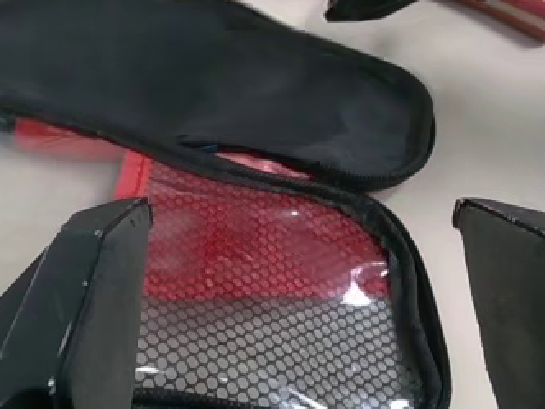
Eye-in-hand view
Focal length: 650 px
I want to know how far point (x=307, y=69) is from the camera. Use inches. Somewhere near 13.1 in.
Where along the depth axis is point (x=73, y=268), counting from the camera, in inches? The camera is 2.8 in from point (x=73, y=268).
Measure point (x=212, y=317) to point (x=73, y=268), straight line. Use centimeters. I'd say 13.2 cm.
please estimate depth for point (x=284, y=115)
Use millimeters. The depth is 301 mm.
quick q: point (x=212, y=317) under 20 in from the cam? Yep.
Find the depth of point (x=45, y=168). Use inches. 10.1 in from the camera.
